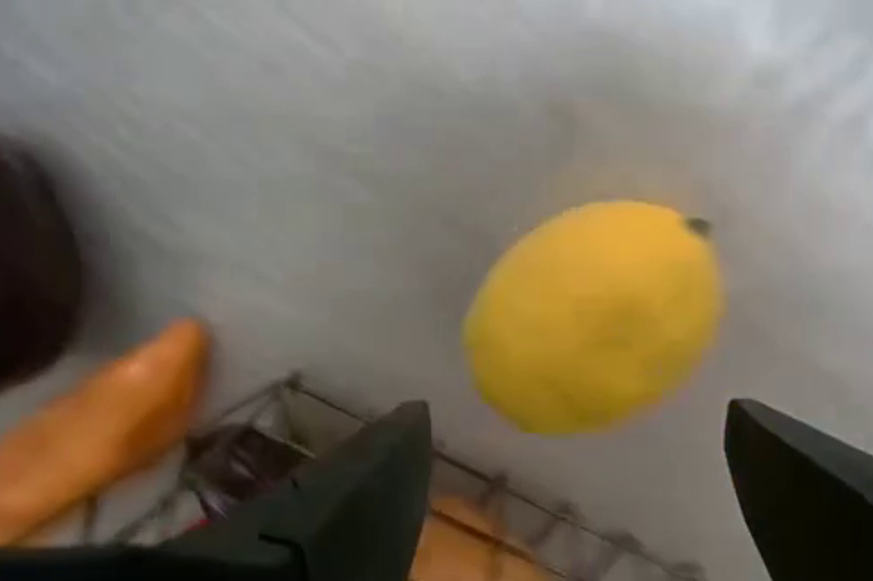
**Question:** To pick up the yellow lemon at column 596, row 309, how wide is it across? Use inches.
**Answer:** 2.7 in

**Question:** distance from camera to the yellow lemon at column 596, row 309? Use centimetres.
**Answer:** 13.4 cm

